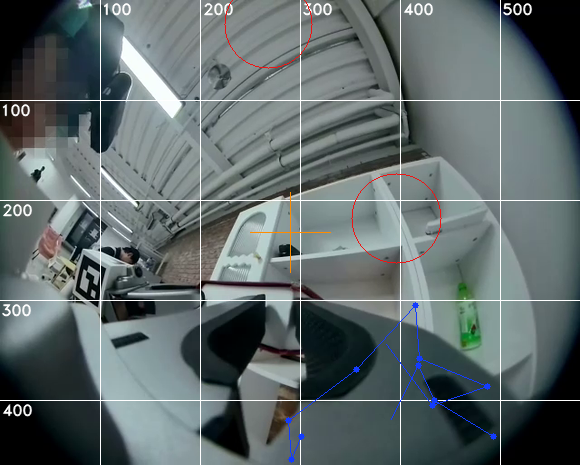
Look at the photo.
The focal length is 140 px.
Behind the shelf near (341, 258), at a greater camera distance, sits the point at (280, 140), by 58.5 cm.
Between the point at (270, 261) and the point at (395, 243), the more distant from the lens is the point at (270, 261).
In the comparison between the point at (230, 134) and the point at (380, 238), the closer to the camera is the point at (380, 238).
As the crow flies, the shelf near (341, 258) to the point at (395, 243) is 14.2 cm.
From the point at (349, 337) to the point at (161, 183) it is 314.1 cm.
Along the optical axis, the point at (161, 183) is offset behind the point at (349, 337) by 191.1 cm.
